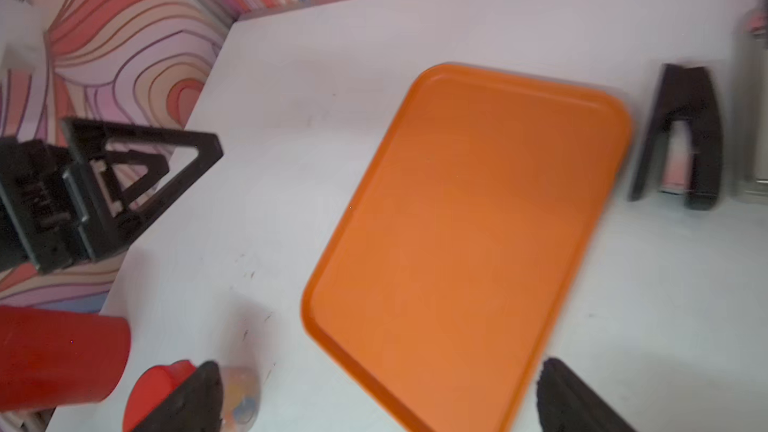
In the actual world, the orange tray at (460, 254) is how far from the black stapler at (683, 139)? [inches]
7.4in
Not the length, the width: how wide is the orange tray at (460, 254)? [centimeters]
23.1cm
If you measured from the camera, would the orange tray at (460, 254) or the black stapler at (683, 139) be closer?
the black stapler
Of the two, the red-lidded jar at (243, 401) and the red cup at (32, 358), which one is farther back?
the red cup
